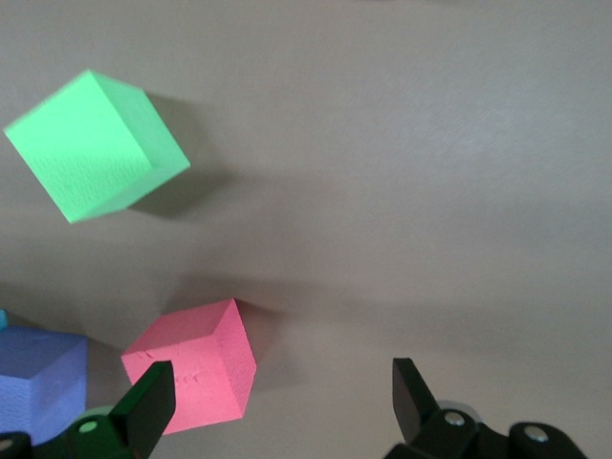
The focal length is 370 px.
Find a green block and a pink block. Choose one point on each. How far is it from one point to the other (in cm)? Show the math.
Green block: pixel (97, 143), depth ~ 20.0 cm
Pink block: pixel (203, 338), depth ~ 22.5 cm
Offset in the image plane ~ 12.4 cm
Depth offset = 22.5 - 20.0 = 2.5 cm
Distance = sqrt(offset in the image plane**2 + depth offset**2) = sqrt(12.4**2 + 2.5**2) = 12.6 cm
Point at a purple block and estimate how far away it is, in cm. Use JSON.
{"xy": [43, 363], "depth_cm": 24.9}
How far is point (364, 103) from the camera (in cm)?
25.1
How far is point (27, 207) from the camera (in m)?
0.269
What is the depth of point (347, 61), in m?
0.246
